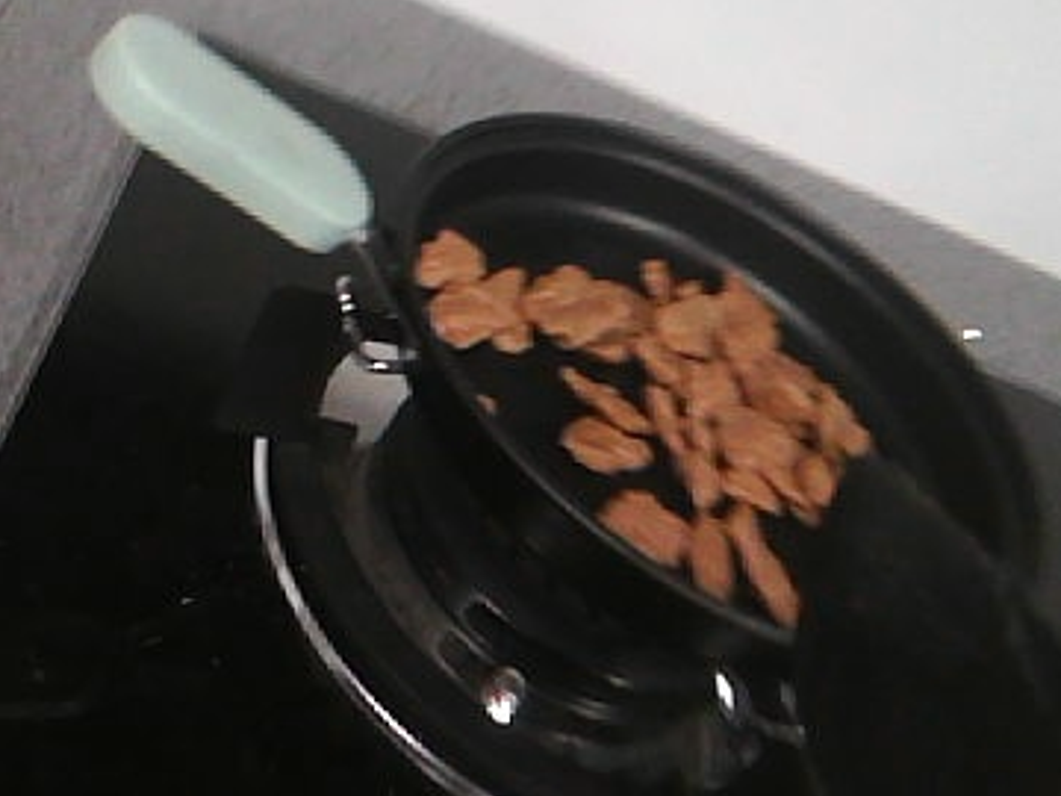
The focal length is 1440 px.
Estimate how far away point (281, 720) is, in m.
0.325
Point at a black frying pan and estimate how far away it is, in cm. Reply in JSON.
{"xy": [552, 193], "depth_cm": 39.4}
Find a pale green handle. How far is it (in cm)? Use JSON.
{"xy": [172, 95], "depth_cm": 27.2}
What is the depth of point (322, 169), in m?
0.293
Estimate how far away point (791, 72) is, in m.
0.596
